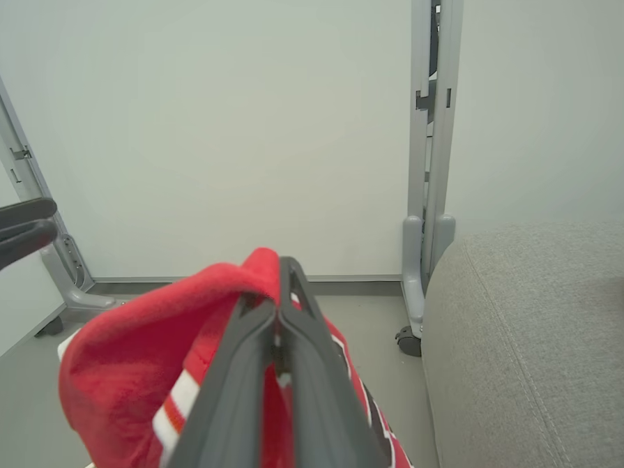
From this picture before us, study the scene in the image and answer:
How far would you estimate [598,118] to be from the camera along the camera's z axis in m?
0.688

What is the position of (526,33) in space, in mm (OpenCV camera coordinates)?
(371, -350, 639)

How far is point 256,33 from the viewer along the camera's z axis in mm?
671

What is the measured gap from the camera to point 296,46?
0.678m

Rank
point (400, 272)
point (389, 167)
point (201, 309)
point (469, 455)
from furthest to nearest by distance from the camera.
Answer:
point (400, 272), point (389, 167), point (469, 455), point (201, 309)

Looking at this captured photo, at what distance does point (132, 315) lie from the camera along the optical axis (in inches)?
4.44

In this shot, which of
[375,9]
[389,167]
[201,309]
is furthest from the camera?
[389,167]

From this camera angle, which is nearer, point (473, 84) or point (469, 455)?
point (469, 455)

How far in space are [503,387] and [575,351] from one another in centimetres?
6.4

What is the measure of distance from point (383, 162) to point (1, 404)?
1052 mm

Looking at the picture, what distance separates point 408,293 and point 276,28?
0.627m

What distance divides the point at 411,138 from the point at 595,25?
13.26 inches

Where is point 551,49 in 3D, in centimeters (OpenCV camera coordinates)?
(41.8, -32.3, 64.6)

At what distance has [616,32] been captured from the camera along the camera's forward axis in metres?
0.625

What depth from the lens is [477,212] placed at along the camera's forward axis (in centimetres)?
79.5

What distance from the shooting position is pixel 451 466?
1.274 ft

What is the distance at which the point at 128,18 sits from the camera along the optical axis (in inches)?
26.24

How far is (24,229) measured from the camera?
147 millimetres

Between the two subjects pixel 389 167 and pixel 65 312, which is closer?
pixel 389 167

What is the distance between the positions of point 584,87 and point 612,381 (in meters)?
0.604

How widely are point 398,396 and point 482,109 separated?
57.0cm

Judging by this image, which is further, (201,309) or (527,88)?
(527,88)

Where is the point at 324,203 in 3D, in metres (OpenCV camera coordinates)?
(0.028, -0.072, 0.823)
